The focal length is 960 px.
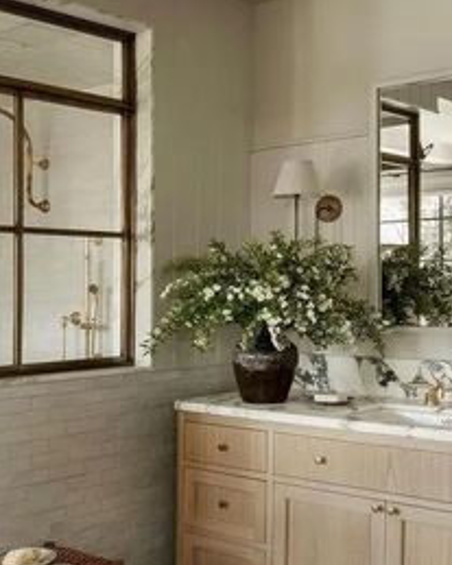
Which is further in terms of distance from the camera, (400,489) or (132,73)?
(132,73)

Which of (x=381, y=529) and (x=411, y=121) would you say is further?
(x=411, y=121)

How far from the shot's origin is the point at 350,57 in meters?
3.89

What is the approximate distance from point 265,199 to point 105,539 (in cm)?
158

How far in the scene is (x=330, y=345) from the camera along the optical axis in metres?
3.80

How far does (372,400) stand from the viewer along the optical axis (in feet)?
12.2

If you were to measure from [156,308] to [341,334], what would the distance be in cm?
73

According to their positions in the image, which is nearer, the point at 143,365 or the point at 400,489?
the point at 400,489

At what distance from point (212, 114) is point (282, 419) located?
1.39m

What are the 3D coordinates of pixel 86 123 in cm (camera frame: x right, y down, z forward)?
(-55, -63, 376)

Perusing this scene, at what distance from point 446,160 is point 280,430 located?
3.82 feet

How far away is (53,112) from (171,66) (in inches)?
21.4

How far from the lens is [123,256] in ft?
12.4

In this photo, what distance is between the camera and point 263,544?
3382 mm

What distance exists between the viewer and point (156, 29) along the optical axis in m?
3.76

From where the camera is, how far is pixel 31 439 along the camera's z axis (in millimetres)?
3294

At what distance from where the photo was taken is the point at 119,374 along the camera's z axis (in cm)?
361

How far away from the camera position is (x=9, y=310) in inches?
140

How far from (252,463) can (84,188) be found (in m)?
1.27

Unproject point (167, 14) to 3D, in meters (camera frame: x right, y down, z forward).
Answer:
(-0.24, -1.07, 3.81)

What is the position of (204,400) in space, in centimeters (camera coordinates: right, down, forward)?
(-9, 45, 366)
